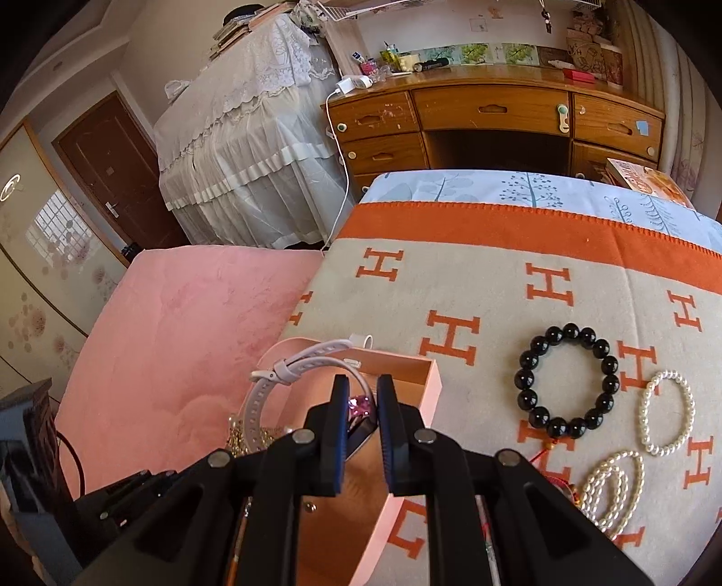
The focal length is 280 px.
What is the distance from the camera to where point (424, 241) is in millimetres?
288

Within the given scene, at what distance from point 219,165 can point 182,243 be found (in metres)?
1.98

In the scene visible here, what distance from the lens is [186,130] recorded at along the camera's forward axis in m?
1.12

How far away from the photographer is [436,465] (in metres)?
0.06

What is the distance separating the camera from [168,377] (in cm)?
52.2

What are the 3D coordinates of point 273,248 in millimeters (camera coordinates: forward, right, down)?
(1446, -487, -346)

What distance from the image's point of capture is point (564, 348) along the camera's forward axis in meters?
0.17

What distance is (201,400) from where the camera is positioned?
17.51 inches

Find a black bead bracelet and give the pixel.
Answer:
(566,381)

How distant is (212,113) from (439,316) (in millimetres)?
1471

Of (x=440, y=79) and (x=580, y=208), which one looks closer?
(x=580, y=208)

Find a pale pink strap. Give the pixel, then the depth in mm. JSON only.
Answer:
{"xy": [289, 369], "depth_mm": 137}

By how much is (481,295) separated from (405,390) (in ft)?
0.35

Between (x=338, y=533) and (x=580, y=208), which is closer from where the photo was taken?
(x=338, y=533)

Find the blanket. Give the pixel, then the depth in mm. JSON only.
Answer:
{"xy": [496, 288], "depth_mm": 225}

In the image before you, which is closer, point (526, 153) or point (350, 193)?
point (526, 153)

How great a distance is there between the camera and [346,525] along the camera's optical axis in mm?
152

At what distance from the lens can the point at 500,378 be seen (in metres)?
0.18

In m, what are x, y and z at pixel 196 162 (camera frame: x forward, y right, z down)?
(1.152, -0.906, -0.816)

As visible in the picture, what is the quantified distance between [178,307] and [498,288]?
787 millimetres
